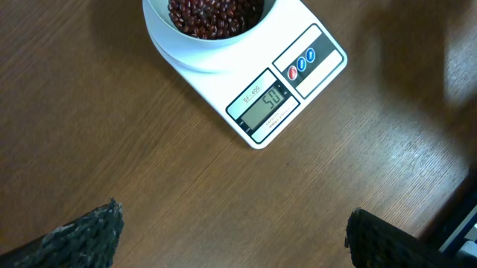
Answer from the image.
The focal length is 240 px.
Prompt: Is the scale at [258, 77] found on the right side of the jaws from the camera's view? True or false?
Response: true

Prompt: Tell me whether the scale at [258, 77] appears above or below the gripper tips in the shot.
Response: above

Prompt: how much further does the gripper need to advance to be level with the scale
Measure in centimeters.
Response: 19.9

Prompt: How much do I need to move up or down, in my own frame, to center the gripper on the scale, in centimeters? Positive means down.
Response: -1.1

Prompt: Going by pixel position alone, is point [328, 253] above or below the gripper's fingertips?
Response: below

